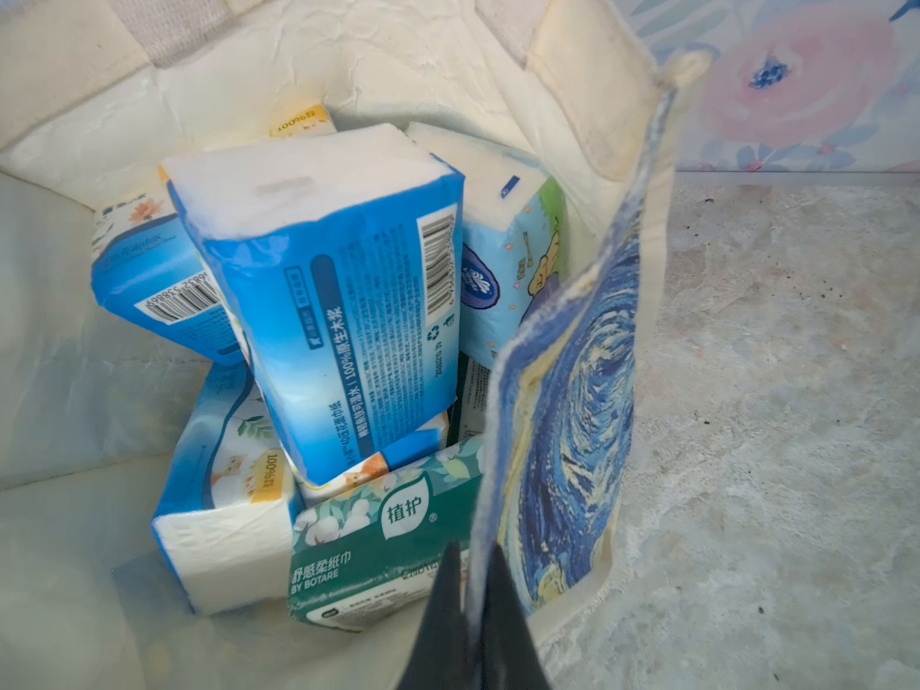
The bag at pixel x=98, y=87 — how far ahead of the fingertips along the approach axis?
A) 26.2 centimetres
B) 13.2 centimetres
B
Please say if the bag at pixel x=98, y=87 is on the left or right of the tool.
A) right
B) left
B
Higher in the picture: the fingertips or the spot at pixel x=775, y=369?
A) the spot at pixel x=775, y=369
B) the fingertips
A
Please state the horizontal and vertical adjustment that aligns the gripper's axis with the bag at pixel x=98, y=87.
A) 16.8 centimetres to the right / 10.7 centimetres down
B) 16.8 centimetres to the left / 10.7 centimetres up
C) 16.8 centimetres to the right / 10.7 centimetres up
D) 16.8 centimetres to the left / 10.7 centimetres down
B
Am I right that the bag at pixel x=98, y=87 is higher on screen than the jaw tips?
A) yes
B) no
A
